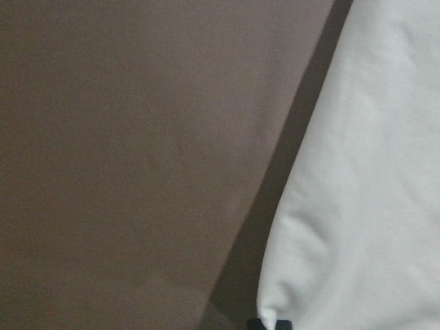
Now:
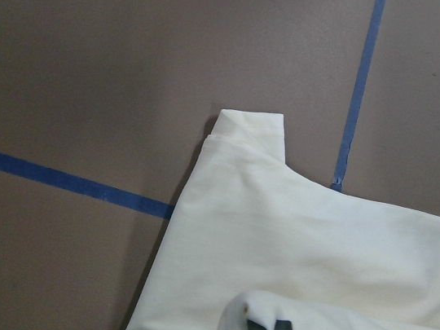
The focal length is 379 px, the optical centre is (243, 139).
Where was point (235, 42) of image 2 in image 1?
out of view
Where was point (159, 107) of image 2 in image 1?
out of view
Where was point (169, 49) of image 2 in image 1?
out of view
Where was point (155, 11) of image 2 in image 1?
out of view
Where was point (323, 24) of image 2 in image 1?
out of view
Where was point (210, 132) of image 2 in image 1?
out of view
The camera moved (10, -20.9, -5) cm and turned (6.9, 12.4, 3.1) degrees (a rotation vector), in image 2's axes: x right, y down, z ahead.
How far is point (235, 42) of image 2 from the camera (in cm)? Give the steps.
Same point in image 1: out of view, so can't triangulate
Depth: about 29.1 cm
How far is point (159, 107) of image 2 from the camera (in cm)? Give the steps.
Same point in image 1: out of view, so can't triangulate
Depth: about 26.7 cm
